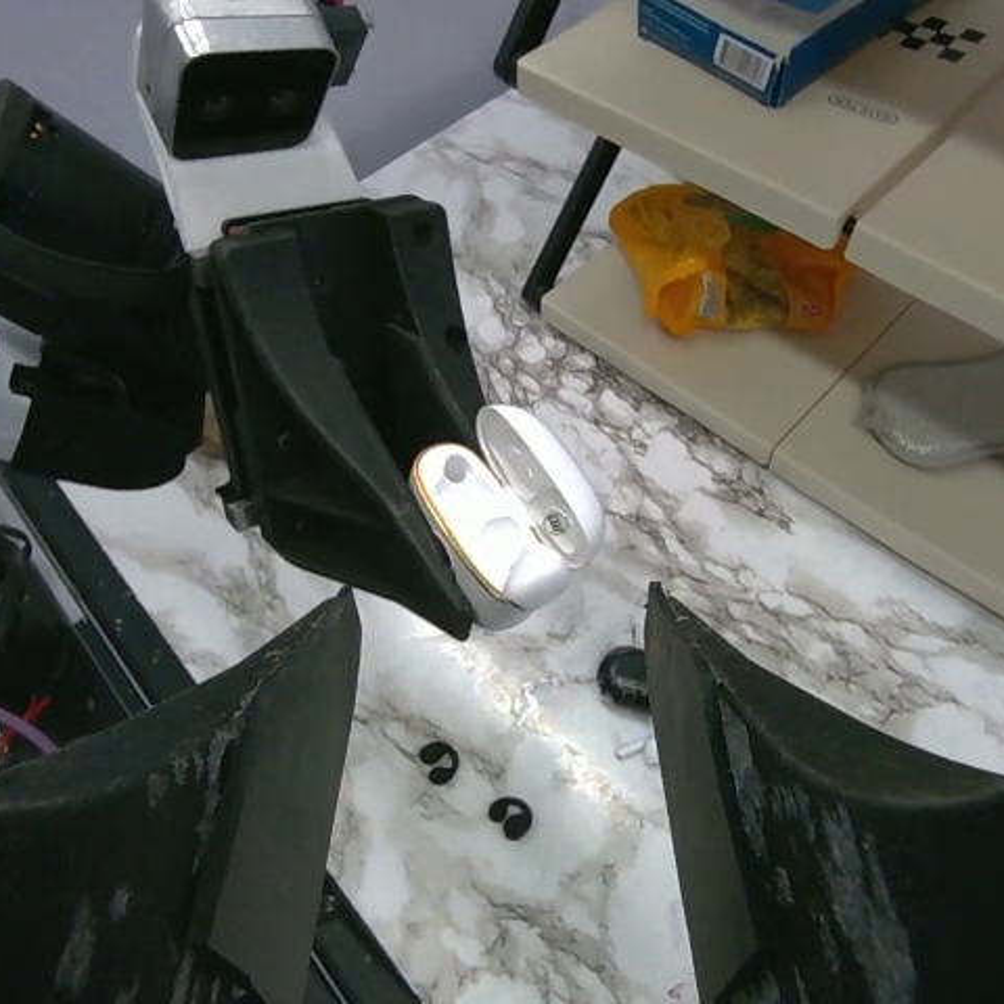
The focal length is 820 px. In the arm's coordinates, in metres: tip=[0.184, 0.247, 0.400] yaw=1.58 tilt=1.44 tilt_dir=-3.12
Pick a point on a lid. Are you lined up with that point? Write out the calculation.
Lid: pixel (519, 448)
Spot straight below the gripper: (573, 897)
Gap right in the image ≈ 0.000 m
Gap up in the image ≈ 0.072 m
Image right, in the arm's axes = (cos(yaw), sin(yaw)) = (cos(1.58), sin(1.58)) = (-0.009, 1.000)
Image up, in the arm's axes = (-sin(yaw), cos(yaw)) = (-1.000, -0.009)
Move = gap right × image right + gap up × image up = 0.000 × (-0.009, 1.000) + 0.072 × (-1.000, -0.009) = (-0.072, -0.001) m
Target = tip + move = (0.184, 0.247) + (-0.072, -0.001) = (0.112, 0.246) m
Distance to move = √((-0.072)² + (-0.001)²) = 0.072 m
Lined up (within 0.02 m)? 0.072 ≥ 0.02, so no
